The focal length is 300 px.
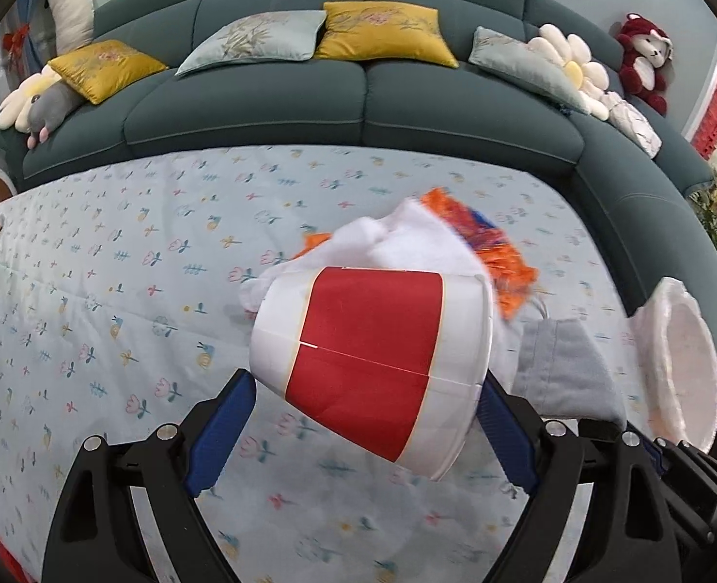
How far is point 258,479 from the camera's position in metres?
0.152

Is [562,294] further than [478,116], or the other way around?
[478,116]

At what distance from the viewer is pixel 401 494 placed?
15.4cm

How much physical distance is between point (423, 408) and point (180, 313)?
0.650ft

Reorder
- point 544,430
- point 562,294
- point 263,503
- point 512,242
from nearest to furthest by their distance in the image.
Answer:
point 544,430, point 263,503, point 562,294, point 512,242

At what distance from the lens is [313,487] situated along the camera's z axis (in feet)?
0.503

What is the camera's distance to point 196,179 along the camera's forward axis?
29.5 cm

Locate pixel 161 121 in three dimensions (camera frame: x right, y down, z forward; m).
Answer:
(-0.527, -0.451, 0.572)

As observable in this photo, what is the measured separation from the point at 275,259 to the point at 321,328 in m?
0.152

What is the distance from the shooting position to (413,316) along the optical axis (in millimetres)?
105

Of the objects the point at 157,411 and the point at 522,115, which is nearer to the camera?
the point at 157,411

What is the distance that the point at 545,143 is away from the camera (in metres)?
0.661

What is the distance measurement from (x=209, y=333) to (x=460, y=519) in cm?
21.9

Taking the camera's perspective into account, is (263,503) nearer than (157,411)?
Yes

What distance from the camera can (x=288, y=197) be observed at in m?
0.284

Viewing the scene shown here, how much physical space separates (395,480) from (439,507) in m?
0.036

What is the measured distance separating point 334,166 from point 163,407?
11.42 inches

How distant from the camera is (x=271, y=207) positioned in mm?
275

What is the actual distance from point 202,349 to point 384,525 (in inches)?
6.78

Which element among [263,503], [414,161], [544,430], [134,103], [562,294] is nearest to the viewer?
[544,430]

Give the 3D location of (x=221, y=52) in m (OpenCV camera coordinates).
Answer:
(-0.394, -0.684, 0.583)

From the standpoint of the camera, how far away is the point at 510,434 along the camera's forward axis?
7.5cm

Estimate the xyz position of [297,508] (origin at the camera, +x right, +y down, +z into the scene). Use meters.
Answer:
(-0.037, 0.132, 0.144)
